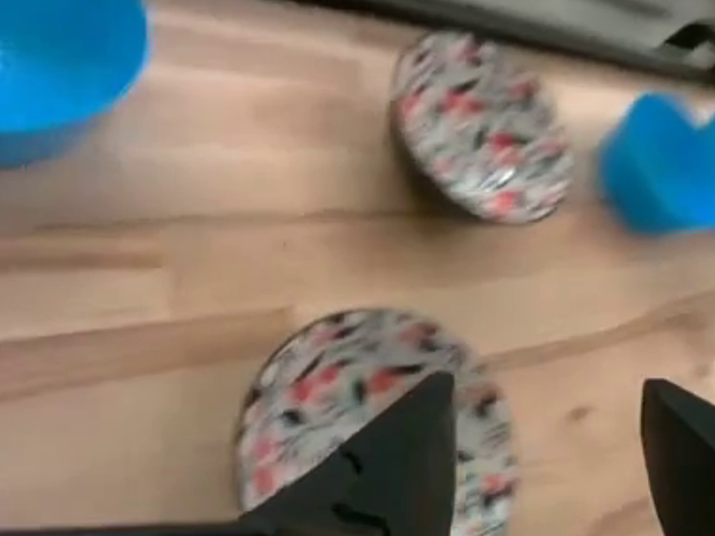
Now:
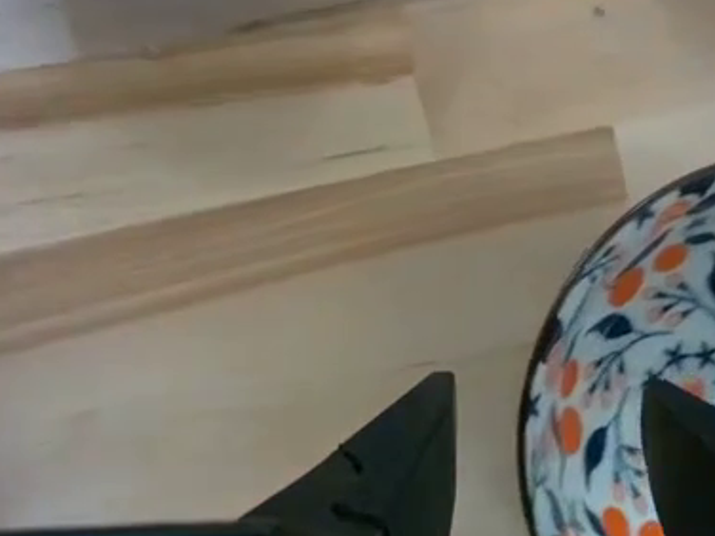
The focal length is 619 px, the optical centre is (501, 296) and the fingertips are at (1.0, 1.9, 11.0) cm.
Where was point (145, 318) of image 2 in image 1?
out of view
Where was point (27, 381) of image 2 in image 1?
out of view
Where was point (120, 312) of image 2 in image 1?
out of view
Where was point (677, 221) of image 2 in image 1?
[328, 344]
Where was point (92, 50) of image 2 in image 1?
out of view
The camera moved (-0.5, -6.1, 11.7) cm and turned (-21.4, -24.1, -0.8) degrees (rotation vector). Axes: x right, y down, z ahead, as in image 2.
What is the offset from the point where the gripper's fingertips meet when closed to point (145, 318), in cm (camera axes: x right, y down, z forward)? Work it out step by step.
In image 1: out of view, so can't triangulate
Depth by eye ≈ 16.5 cm
Right of the camera = (x - centre x) * depth / focal length = (145 - 501) * 16.5 / 619 = -9.5 cm
Down from the camera = (y - centre y) * depth / focal length = (318 - 296) * 16.5 / 619 = 0.6 cm
Offset = (right, down, depth) - fingertips = (-9.5, 0.6, 16.5) - (1.0, 1.9, 11.0) = (-10.5, -1.3, 5.5) cm
Between the fingers? no
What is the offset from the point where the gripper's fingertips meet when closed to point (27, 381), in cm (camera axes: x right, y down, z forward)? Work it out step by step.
In image 1: out of view, so can't triangulate
Depth by eye ≈ 16.0 cm
Right of the camera = (x - centre x) * depth / focal length = (27 - 501) * 16.0 / 619 = -12.3 cm
Down from the camera = (y - centre y) * depth / focal length = (381 - 296) * 16.0 / 619 = 2.2 cm
Offset = (right, down, depth) - fingertips = (-12.3, 2.2, 16.0) - (1.0, 1.9, 11.0) = (-13.3, 0.3, 5.0) cm
Between the fingers? no
